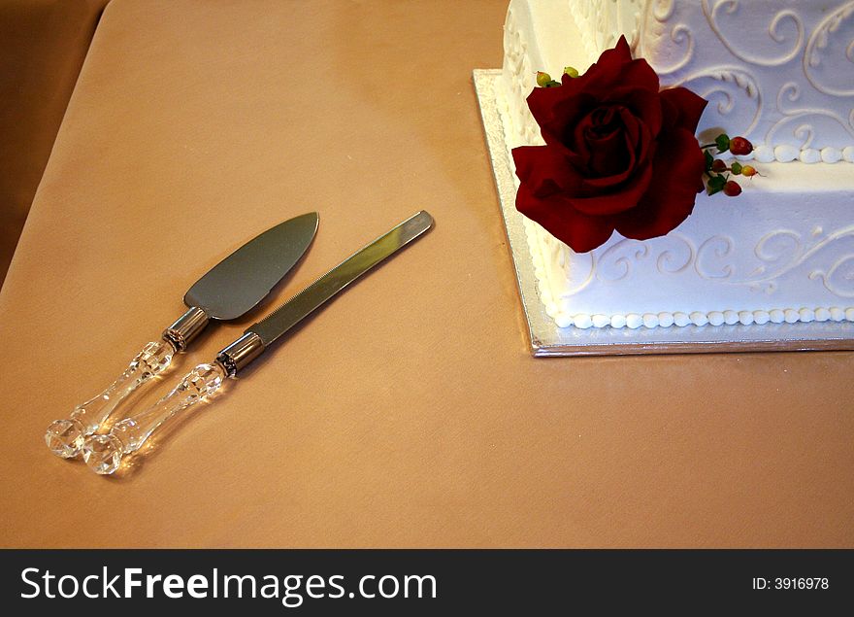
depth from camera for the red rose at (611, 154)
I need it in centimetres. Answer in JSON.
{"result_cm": 74.1}

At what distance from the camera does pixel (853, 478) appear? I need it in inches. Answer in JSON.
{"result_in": 31.6}

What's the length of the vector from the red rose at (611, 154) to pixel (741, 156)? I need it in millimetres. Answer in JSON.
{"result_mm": 114}

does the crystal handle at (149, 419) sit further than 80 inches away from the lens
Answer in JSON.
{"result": false}

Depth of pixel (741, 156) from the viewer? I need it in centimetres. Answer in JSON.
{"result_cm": 80.3}

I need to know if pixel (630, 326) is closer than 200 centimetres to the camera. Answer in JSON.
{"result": true}

